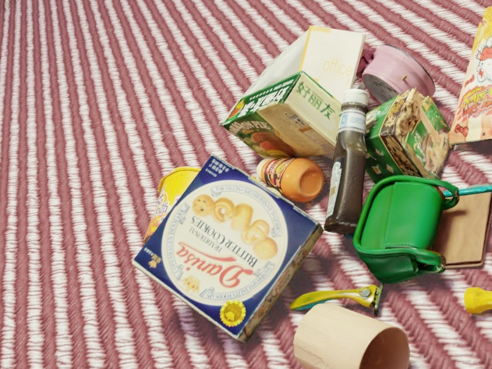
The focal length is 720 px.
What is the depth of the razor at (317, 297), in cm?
89.8
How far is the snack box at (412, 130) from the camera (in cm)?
103.8
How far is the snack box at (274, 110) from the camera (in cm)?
109.7
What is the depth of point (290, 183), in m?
1.087
